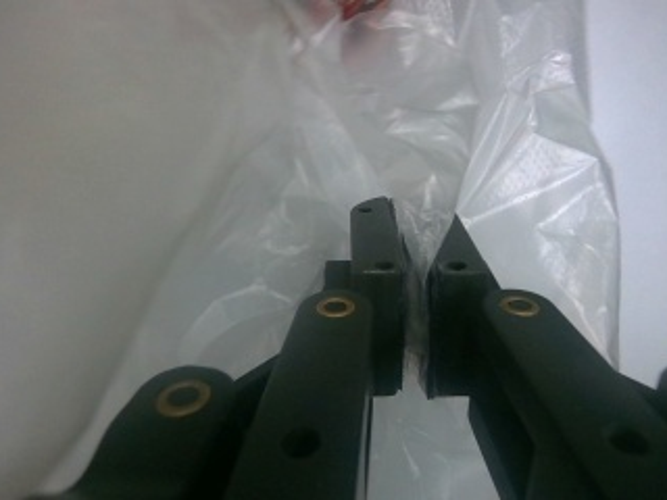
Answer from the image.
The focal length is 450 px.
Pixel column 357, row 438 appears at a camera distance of 52 millimeters.
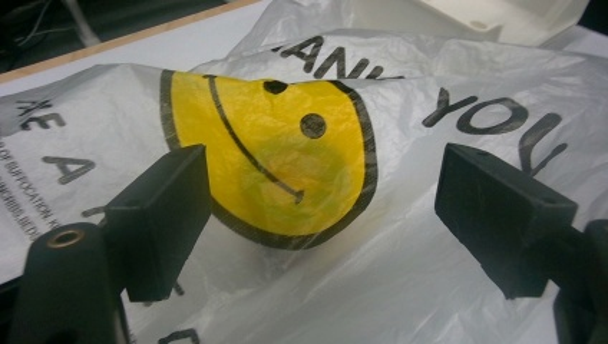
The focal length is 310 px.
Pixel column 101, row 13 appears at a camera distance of 1626 millimeters.
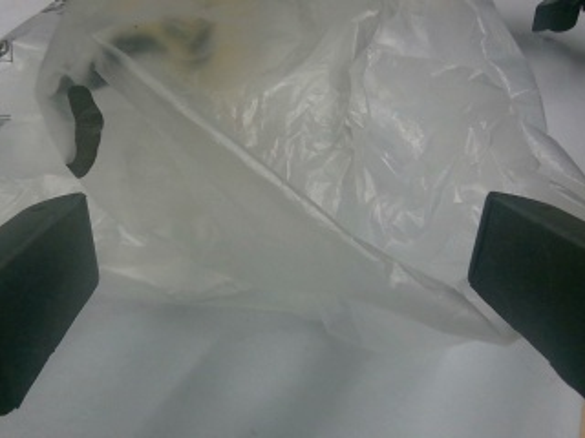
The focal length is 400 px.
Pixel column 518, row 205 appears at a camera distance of 85 millimeters.
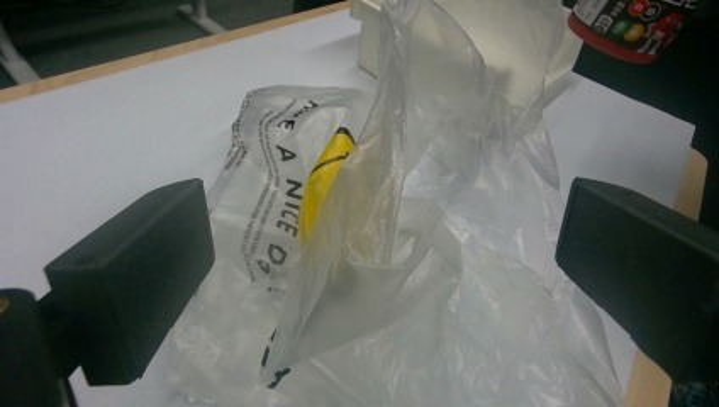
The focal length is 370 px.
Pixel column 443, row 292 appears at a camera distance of 150 millimeters.
